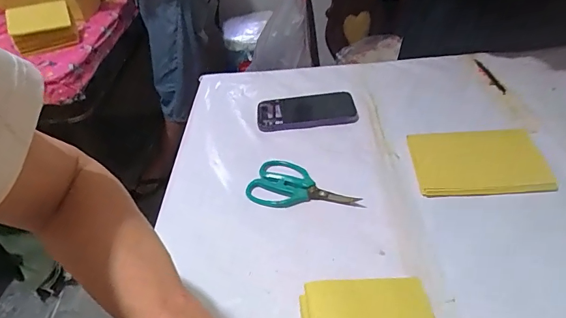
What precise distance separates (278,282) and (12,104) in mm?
320

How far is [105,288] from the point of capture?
27.1 cm

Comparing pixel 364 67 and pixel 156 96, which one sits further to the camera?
pixel 156 96

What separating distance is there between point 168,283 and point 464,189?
0.40m

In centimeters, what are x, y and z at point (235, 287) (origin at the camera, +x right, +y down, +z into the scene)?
(-5.3, 14.4, 45.6)

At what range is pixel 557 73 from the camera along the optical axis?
0.72 metres

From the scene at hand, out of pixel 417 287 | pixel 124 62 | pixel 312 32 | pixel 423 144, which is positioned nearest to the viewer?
pixel 417 287

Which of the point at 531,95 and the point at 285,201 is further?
the point at 531,95

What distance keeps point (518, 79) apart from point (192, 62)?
1.12 m

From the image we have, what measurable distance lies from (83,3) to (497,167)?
135.9cm

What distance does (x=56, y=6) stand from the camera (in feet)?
3.99

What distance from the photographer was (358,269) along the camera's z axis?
0.47m

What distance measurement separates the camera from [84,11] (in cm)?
136.9

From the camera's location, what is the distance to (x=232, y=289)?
0.45 m

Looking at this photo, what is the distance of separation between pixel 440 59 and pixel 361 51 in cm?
60.7

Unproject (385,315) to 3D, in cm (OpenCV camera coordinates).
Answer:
(9.2, 14.1, 36.5)

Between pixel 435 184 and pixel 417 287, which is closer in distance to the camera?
pixel 417 287

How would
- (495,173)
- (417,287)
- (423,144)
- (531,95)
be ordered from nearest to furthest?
1. (417,287)
2. (495,173)
3. (423,144)
4. (531,95)

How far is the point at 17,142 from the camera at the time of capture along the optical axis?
236mm

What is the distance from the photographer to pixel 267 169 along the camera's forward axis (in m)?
0.59

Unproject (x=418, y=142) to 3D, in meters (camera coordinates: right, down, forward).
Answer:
(0.199, -0.024, 0.595)

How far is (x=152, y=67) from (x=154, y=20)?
21.3 cm

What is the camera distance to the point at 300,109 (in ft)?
2.37
